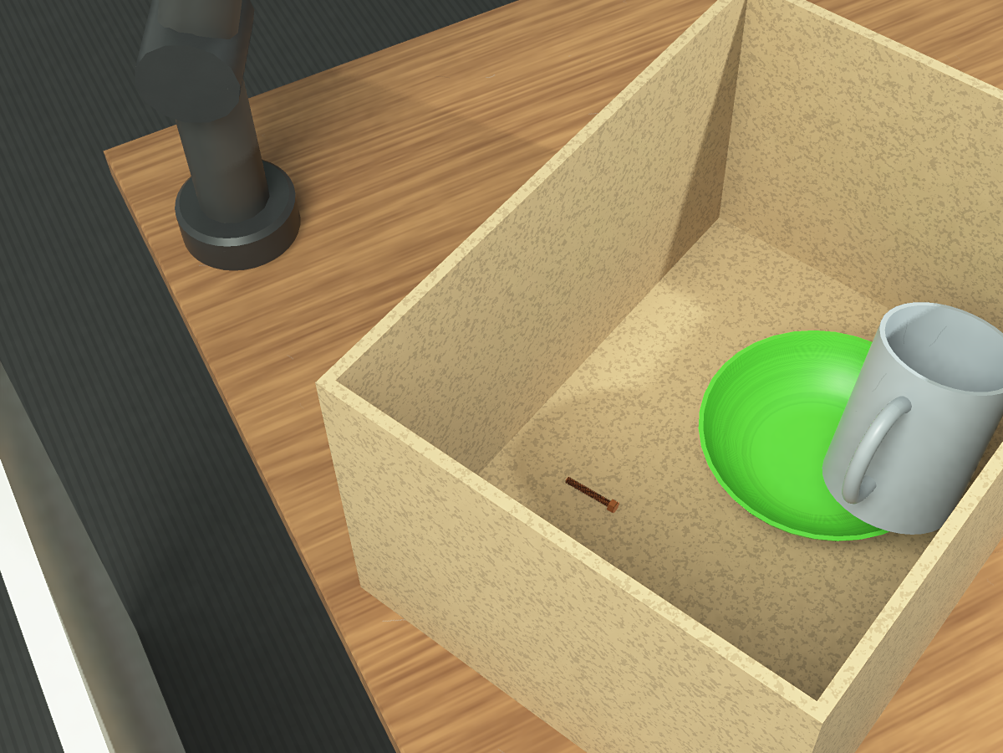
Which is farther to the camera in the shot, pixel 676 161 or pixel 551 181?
pixel 676 161

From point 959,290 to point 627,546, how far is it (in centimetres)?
28.4

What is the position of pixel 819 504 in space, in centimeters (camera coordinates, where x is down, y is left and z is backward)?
(8.2, -20.4, -95.8)

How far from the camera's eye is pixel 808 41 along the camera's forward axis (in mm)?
935

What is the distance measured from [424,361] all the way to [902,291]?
0.38 meters

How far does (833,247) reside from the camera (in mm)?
1050

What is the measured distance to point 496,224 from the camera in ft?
2.70

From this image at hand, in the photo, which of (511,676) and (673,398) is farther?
(673,398)

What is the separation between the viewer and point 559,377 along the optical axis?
3.326ft

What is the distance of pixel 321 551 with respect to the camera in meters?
0.96

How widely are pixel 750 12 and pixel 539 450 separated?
314 millimetres

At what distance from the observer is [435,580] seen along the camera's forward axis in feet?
2.77

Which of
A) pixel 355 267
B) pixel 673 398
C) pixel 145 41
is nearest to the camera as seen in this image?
pixel 145 41

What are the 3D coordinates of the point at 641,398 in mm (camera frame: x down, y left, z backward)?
(15, -95, -1016)

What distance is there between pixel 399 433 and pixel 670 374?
33.1 centimetres

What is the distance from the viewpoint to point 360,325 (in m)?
1.06

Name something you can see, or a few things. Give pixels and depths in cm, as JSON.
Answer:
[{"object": "bolt", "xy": [593, 494], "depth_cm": 96.5}]

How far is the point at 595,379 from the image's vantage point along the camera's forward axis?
3.368 ft
